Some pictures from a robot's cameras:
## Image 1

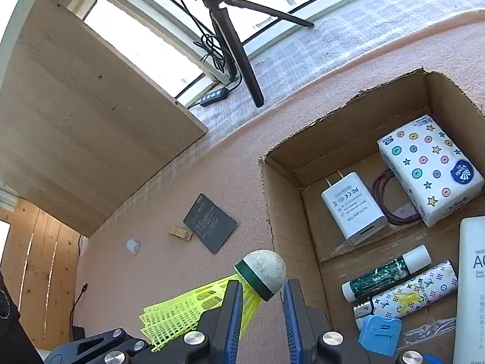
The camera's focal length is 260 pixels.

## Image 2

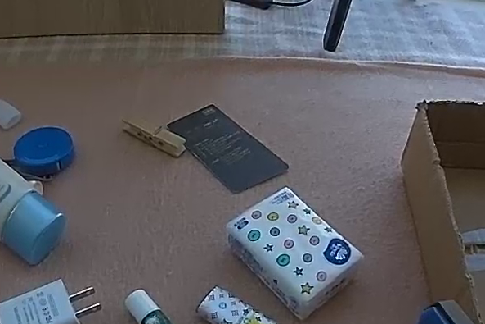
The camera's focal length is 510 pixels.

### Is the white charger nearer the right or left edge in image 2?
left

